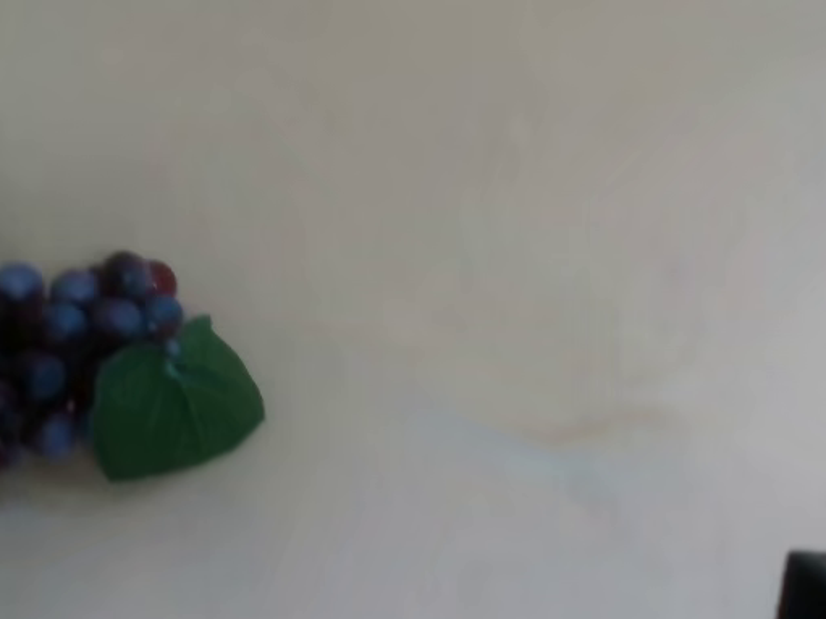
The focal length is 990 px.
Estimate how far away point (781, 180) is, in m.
0.454
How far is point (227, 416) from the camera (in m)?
0.380
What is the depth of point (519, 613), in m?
0.390
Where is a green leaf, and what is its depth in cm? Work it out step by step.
Position in the image: (173, 406)
Endpoints: (90, 438), (245, 369)
Span in pixels = sqrt((245 - 90)**2 + (438 - 369)**2) = 170 px
Real span ~ 6.4 cm
Distance = focal length * real span / span in pixels = 990 * 6.4 / 170 = 37.3 cm
